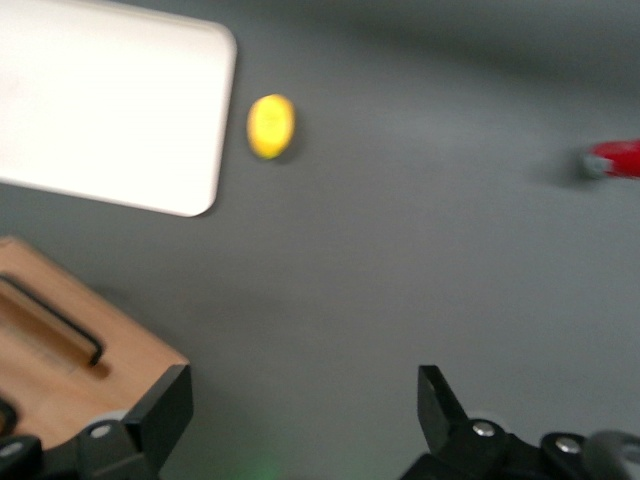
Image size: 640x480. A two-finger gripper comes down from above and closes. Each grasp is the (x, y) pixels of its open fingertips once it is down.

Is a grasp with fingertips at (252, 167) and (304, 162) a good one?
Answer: No

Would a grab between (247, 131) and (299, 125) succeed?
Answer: Yes

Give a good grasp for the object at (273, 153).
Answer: [[248, 128], [298, 129]]

